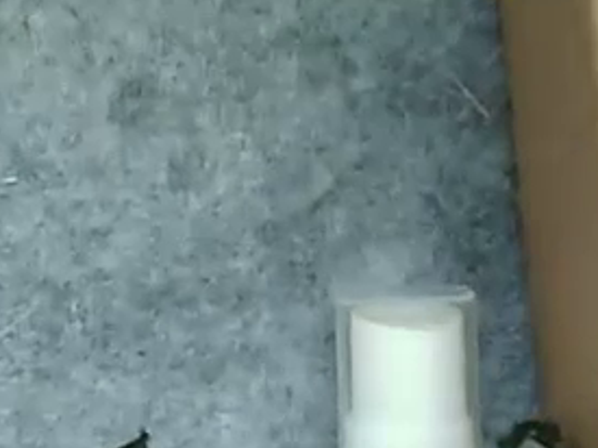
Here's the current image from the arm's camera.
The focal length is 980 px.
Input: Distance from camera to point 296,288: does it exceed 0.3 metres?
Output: no
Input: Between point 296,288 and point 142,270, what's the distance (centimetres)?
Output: They're about 2.1 centimetres apart.
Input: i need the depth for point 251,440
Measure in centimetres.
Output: Point 251,440 sits about 13.5 centimetres away.
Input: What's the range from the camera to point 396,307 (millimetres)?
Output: 124 millimetres, roughly.
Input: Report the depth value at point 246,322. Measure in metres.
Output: 0.134 metres, roughly.
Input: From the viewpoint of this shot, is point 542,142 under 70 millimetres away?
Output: no
